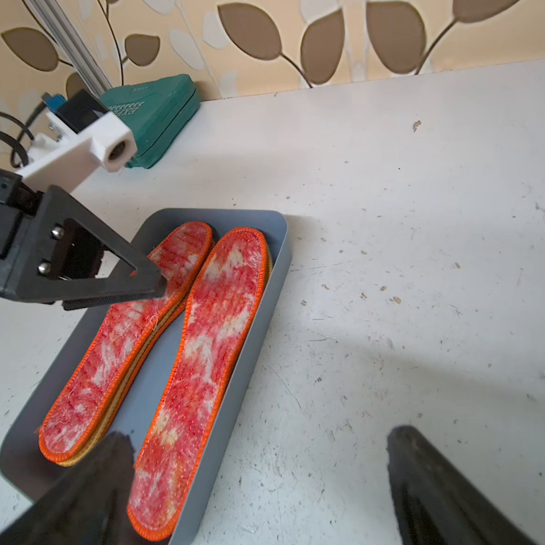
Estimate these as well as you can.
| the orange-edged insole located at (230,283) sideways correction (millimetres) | left by 24 |
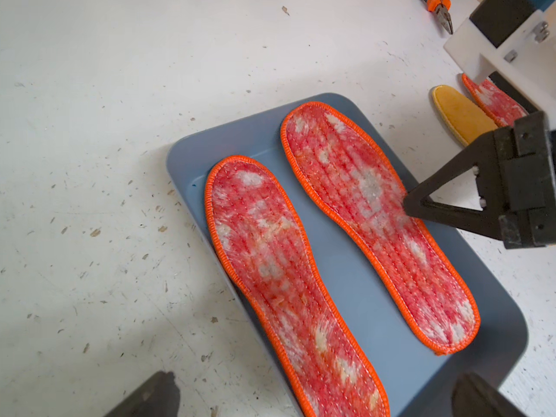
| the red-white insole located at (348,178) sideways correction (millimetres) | right by 30 |
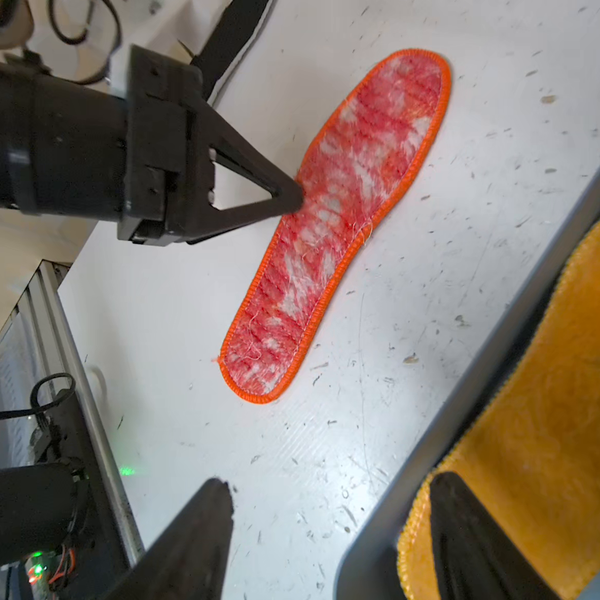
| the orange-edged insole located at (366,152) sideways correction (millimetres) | right by 26 |
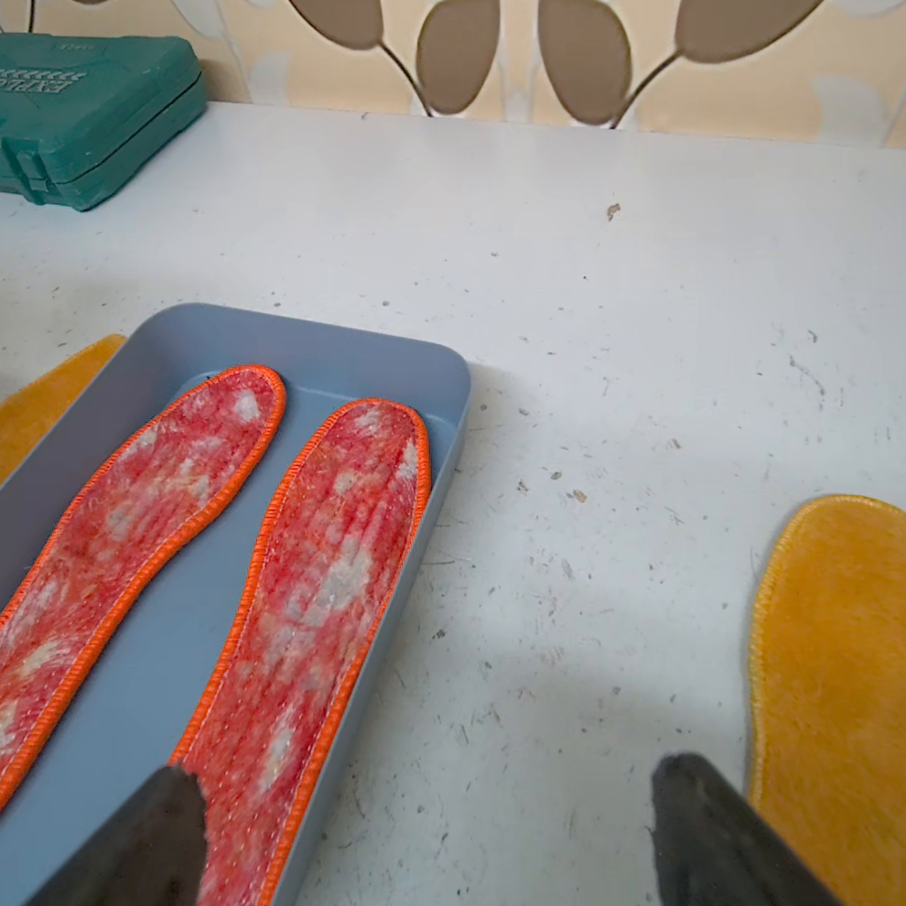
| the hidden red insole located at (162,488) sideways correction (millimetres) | left by 129 |
